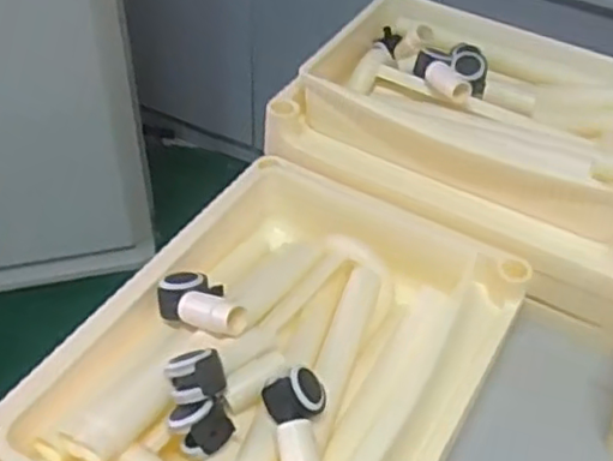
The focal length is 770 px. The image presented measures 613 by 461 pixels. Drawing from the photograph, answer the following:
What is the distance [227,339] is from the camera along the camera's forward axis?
625 millimetres

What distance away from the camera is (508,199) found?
830 millimetres

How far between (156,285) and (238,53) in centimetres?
118.9

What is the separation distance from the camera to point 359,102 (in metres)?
0.86

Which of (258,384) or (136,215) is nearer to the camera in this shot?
(258,384)

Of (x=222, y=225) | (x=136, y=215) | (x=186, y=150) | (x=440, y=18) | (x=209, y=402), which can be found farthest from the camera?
(x=186, y=150)

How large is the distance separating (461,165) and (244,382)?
1.227 ft

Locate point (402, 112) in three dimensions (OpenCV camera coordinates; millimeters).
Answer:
(108, -132, 859)

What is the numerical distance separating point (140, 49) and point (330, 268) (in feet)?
3.96

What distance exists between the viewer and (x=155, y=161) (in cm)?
210.3

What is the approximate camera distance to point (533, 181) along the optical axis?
0.81 meters

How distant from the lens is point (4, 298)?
5.594 feet

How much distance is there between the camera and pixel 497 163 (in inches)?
32.49

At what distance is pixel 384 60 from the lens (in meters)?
0.91

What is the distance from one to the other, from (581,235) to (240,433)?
42.0cm

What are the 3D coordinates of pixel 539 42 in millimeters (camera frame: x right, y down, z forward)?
(278, -224, 912)

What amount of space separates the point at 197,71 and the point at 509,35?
3.336 feet

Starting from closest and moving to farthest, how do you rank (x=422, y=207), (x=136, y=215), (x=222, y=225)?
(x=222, y=225) → (x=422, y=207) → (x=136, y=215)

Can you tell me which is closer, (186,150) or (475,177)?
(475,177)

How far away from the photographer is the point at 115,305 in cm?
68.6

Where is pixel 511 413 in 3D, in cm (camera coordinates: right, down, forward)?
(23.9, 21.3, 87.8)

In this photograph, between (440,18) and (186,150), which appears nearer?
(440,18)

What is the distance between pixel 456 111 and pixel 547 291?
0.746ft
